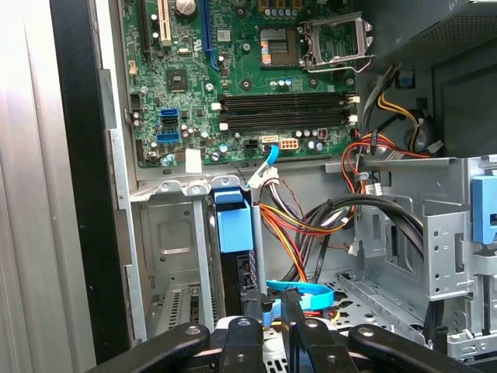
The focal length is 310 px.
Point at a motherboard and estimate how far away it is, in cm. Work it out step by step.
Pixel: (223, 87)
Edge pixels: (128, 84), (354, 77)
Size in the image = √((354 - 128)² + (84 - 77)²) = 226 px
Actual size ≈ 24.9 cm
Distance = focal length × actual size / size in the image = 310 × 24.9 / 226 = 34.2 cm
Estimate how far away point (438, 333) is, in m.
0.216
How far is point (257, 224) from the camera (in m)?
0.207
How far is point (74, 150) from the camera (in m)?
0.162
